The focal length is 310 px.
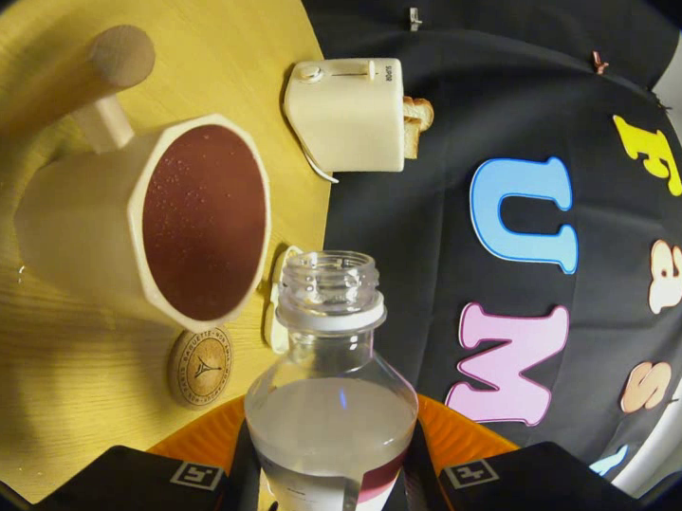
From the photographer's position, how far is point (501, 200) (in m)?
0.653

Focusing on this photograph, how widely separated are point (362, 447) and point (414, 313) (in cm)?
60.4

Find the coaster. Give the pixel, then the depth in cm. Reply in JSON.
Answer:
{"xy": [199, 367], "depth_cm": 20.8}

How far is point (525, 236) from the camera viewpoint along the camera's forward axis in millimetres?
636

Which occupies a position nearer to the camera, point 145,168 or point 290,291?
point 145,168

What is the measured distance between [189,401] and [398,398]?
0.185 m

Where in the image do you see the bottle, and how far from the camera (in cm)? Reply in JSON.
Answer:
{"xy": [329, 403], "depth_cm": 8.3}

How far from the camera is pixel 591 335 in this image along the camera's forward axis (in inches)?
22.94

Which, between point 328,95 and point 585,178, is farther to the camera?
point 585,178

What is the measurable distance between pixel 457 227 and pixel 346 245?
0.254m

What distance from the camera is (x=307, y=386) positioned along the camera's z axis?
0.088 meters

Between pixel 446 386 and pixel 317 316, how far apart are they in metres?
0.674

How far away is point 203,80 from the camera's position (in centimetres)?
20.9

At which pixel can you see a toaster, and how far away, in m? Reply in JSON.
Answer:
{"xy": [347, 113], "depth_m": 0.340}

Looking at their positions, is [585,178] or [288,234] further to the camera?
[585,178]

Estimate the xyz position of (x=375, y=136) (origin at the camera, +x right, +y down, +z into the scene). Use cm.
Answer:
(4.6, -18.0, 38.4)

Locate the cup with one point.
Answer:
(153, 218)

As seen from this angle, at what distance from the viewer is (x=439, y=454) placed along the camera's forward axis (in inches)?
2.85

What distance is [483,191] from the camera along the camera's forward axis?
0.660 meters

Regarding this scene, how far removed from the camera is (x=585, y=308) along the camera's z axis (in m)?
0.594

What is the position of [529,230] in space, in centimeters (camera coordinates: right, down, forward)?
(44.5, -6.9, 63.6)
